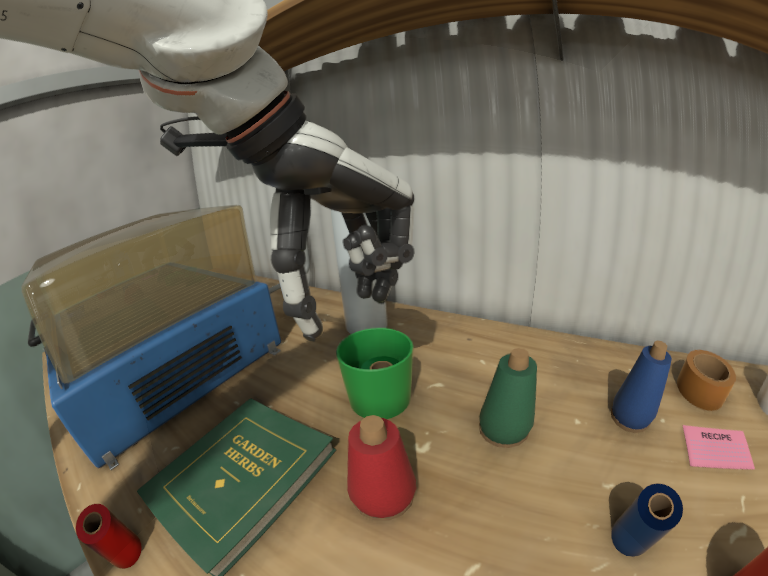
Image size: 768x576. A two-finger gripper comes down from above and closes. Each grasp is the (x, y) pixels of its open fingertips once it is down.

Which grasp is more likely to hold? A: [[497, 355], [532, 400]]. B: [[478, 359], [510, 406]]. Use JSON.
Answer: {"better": "A", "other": "slips"}

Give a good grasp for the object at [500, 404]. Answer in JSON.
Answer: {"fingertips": [[484, 375], [544, 385]]}

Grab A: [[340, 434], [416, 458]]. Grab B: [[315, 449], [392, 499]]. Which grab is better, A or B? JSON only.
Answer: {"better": "A", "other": "misses"}

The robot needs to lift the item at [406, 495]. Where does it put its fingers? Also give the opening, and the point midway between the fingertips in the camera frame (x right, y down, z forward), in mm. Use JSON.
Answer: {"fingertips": [[337, 458], [415, 448]], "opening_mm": 68, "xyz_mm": [-7, 143, 250]}

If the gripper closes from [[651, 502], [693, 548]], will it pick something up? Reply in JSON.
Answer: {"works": false, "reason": "finger_hits_object"}

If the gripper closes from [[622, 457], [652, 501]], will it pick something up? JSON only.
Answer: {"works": false, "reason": "finger_hits_object"}

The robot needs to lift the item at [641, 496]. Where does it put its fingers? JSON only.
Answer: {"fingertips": [[623, 498], [667, 545]]}

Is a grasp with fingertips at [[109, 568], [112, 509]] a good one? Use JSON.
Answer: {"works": true}

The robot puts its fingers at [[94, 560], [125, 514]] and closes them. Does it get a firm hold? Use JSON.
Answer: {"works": true}

